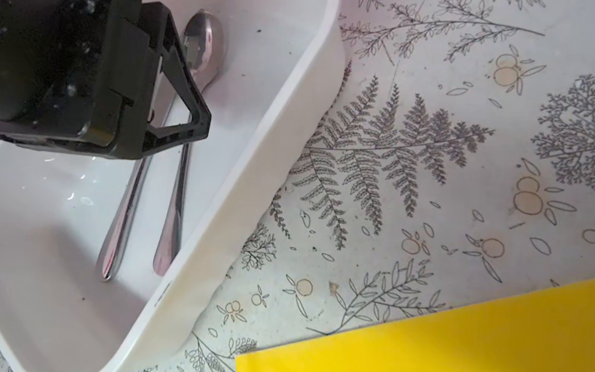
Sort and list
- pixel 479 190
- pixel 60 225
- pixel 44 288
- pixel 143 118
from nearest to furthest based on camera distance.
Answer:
pixel 143 118 → pixel 479 190 → pixel 44 288 → pixel 60 225

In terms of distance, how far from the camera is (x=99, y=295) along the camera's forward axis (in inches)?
10.24

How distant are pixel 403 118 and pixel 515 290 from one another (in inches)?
3.59

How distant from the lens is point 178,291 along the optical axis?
0.608 feet

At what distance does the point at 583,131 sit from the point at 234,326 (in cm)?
18.7

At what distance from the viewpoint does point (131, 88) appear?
156 millimetres

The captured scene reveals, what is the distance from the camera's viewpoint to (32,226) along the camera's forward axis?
0.27 meters

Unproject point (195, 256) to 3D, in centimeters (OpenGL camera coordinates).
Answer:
(-4.5, -2.9, -18.1)

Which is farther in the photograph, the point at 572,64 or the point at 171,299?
the point at 572,64

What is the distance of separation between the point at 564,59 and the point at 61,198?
308 millimetres

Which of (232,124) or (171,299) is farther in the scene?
(232,124)

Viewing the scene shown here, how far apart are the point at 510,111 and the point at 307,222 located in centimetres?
11.0

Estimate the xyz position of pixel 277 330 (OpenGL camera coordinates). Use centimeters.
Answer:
(-1.2, -7.0, -22.2)

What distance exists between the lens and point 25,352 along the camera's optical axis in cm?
19.4

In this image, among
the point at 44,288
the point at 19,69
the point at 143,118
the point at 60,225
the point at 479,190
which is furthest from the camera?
the point at 60,225

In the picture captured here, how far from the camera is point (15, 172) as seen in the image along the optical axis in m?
0.25

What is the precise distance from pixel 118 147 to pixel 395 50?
0.531 ft

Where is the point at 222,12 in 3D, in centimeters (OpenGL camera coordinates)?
(-5.5, 11.6, -29.4)

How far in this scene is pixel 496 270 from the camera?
20.0 cm

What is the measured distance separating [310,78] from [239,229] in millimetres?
77

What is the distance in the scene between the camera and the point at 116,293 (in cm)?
25.7

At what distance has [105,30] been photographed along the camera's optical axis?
144 mm

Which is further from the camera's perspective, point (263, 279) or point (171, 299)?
point (263, 279)
